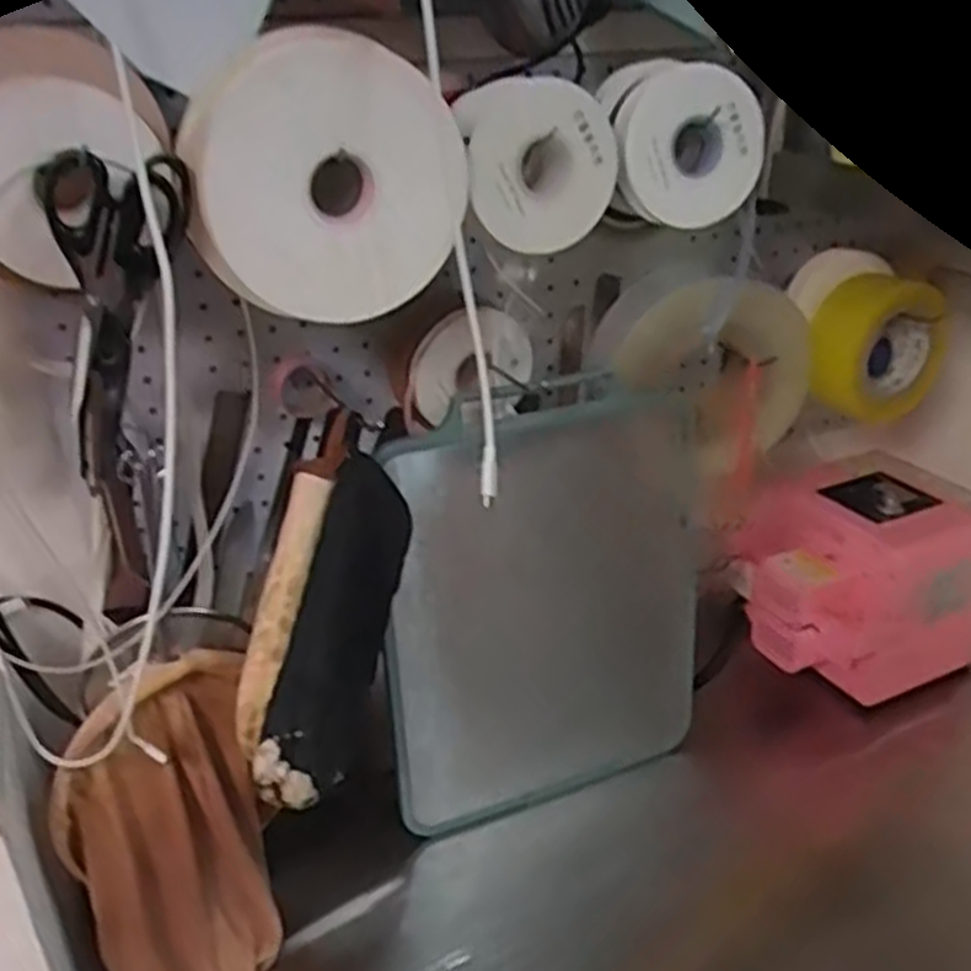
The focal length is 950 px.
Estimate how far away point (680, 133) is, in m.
0.61
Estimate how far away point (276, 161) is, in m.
0.51
